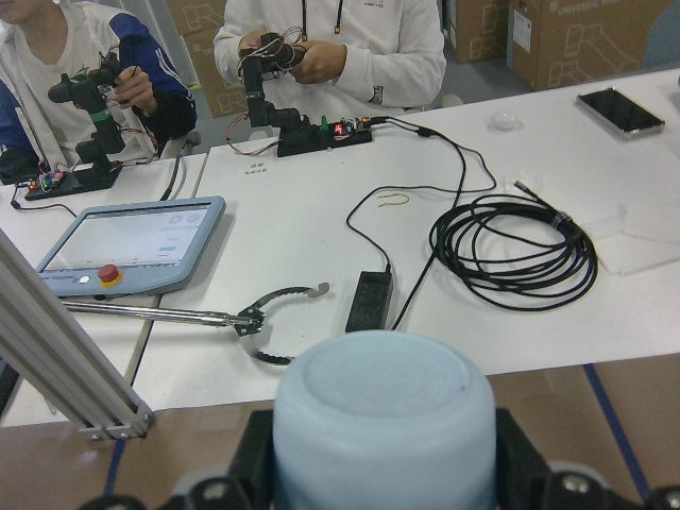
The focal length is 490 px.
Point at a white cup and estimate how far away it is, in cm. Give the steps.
Pixel: (386, 414)
Endpoints: (274, 420), (494, 420)
Apparent size = 494 − 274 = 220 px
True size ≈ 5.5 cm
Distance from the camera = focal length × true size / apparent size = 490 × 5.5 / 220 = 12.2 cm
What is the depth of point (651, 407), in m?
0.45
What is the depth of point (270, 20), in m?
1.23
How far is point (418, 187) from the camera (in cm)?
86.3
